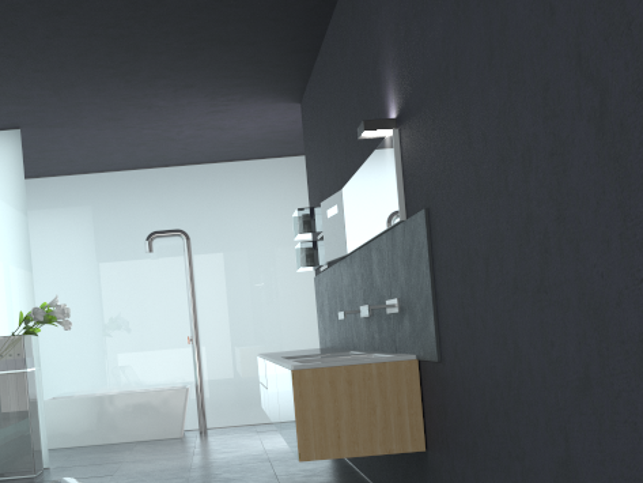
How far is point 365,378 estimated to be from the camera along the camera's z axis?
273 inches

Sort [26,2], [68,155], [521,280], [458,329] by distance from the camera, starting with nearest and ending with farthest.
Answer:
1. [521,280]
2. [458,329]
3. [26,2]
4. [68,155]

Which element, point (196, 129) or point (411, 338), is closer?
point (411, 338)

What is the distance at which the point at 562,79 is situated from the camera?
12.9 feet

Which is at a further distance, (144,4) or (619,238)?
(144,4)

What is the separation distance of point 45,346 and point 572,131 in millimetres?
13948

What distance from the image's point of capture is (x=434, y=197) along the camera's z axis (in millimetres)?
6185

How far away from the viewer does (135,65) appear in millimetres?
10947

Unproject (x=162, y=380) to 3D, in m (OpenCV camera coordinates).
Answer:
(-2.26, 1.97, 16.97)

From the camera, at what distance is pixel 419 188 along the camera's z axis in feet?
21.6

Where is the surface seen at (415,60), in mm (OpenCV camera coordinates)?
(482, -936, 6437)

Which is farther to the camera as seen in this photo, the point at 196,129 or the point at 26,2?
the point at 196,129

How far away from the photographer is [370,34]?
313 inches

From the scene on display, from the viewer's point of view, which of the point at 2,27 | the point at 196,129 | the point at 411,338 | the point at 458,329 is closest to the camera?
the point at 458,329

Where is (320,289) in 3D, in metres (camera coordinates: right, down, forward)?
(-0.02, 0.50, 12.74)

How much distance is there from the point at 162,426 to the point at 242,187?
12.1 feet

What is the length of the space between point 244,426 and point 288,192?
3394mm

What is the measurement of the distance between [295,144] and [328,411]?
32.2 feet

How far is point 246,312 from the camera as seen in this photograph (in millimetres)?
17156

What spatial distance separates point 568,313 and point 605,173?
24.3 inches

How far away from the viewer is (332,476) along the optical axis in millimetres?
10318

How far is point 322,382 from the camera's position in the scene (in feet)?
22.7

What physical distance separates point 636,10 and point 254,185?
14.2m
